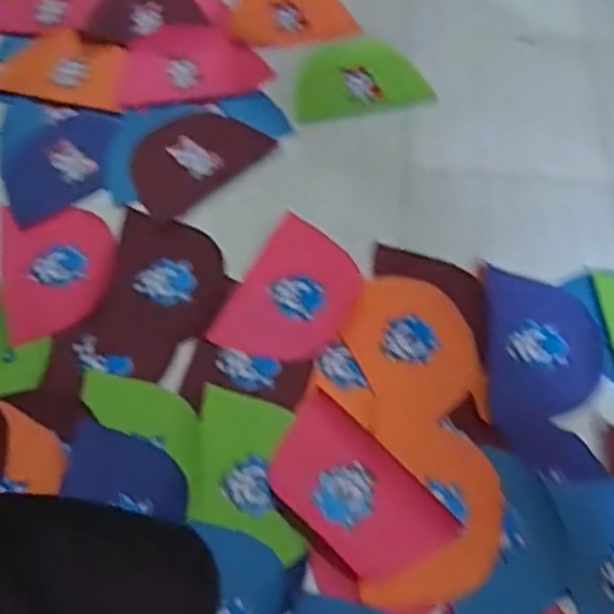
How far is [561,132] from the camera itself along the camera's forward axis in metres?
1.50

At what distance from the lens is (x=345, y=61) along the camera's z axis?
5.233 feet

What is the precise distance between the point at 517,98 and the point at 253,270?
68.2 cm

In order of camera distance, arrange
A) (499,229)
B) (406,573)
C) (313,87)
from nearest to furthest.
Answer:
1. (406,573)
2. (499,229)
3. (313,87)

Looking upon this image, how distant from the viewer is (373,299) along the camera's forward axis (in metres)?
1.29

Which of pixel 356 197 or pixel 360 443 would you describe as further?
pixel 356 197

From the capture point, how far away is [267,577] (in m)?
1.04

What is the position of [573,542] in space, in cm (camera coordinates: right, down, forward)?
(39.5, 35.0, 111.4)

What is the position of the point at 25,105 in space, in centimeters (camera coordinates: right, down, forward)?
(-56.9, -40.6, 147.6)

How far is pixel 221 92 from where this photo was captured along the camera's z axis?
60.17 inches

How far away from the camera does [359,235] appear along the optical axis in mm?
1349

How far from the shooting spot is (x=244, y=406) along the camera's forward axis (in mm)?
1178

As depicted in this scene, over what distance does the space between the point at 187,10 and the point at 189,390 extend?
36.10 inches

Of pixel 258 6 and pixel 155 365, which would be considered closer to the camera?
pixel 155 365

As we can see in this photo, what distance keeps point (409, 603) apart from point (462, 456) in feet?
0.76

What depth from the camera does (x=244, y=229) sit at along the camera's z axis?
4.435 feet

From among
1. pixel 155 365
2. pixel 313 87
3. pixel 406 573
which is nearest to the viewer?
pixel 406 573

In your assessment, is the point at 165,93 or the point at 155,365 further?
the point at 165,93

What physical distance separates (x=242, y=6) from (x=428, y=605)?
126.1cm

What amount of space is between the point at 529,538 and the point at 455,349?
1.041 ft

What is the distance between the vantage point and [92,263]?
4.271ft

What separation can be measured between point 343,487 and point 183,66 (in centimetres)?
93.9

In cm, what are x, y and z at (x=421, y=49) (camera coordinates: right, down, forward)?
(25.0, -56.0, 161.2)
